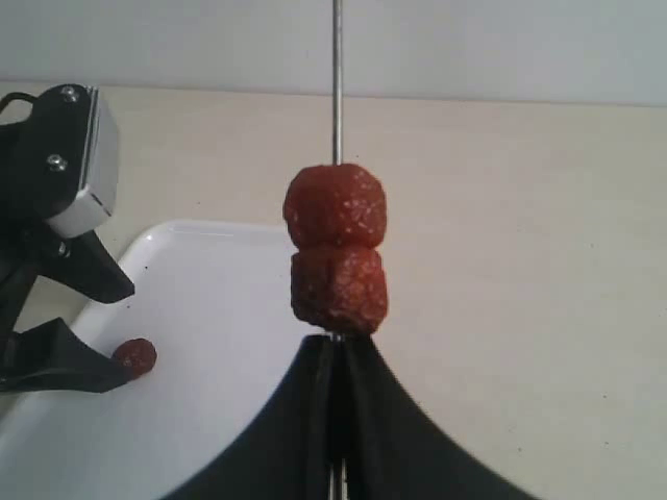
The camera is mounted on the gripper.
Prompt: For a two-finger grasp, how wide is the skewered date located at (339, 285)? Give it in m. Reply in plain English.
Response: The physical width of the skewered date located at (339, 285) comes out to 0.021 m.

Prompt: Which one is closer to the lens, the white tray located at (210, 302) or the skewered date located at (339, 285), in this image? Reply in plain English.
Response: Weighing the white tray located at (210, 302) against the skewered date located at (339, 285) for camera distance, the nearer is the skewered date.

